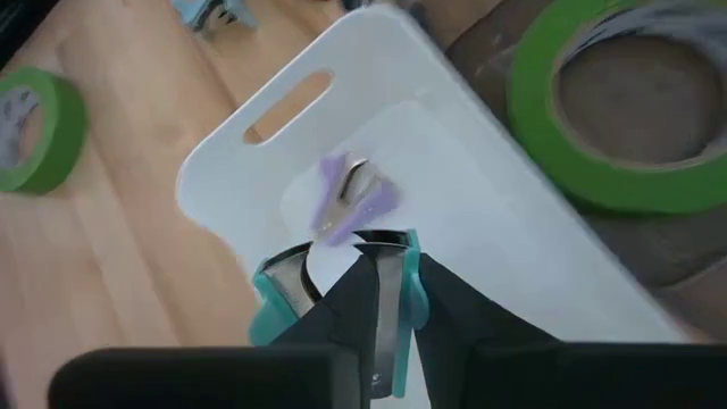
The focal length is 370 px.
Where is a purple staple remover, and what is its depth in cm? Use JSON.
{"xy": [344, 211], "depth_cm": 21.9}
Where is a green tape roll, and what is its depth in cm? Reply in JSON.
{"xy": [41, 172], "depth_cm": 32.5}
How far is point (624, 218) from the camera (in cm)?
18.4
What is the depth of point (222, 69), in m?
0.289
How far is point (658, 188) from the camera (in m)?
0.160
